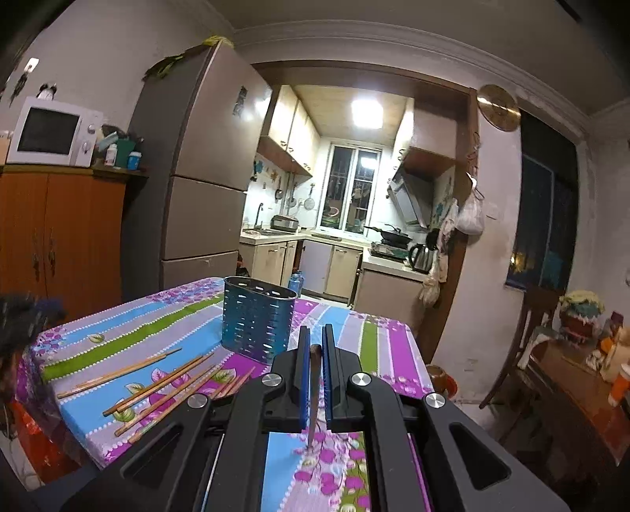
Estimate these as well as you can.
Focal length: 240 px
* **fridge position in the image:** (205, 177)
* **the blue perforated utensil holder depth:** 431 mm
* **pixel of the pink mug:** not found
